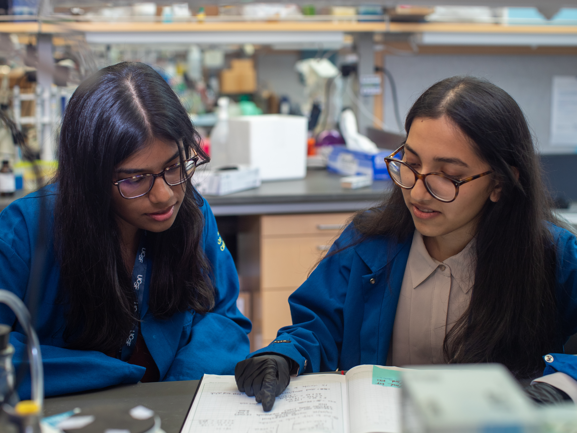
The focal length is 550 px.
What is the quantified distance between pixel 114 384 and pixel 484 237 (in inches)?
28.8

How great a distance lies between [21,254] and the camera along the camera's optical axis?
3.17 feet

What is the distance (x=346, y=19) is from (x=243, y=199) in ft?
3.24

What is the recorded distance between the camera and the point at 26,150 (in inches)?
23.0

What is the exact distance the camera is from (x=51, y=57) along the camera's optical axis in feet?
7.03

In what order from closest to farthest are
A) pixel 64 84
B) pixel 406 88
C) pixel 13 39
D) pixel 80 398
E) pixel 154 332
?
pixel 80 398 < pixel 154 332 < pixel 64 84 < pixel 13 39 < pixel 406 88

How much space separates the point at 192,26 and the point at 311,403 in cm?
183

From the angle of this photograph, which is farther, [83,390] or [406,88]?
[406,88]

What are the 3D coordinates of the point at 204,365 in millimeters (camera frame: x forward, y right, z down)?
(1083, -166, 296)

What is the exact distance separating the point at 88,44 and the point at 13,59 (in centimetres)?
105

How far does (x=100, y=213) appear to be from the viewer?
0.98 m

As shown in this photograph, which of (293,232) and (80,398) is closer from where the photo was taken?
(80,398)

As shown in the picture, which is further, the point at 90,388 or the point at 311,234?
the point at 311,234

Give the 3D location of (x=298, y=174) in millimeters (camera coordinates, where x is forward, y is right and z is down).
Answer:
(2331, 40, -178)

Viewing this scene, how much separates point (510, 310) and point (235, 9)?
191 centimetres

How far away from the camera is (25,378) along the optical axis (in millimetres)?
870

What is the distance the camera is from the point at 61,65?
76.6 inches

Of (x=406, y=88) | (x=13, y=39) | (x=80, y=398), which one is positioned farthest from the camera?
(x=406, y=88)

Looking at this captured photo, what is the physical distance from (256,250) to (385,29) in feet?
3.69

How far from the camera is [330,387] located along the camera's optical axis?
0.88 metres

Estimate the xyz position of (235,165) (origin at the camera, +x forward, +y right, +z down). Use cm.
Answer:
(223, -22, -21)

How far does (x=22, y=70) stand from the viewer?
2.21 m

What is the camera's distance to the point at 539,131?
2797 millimetres
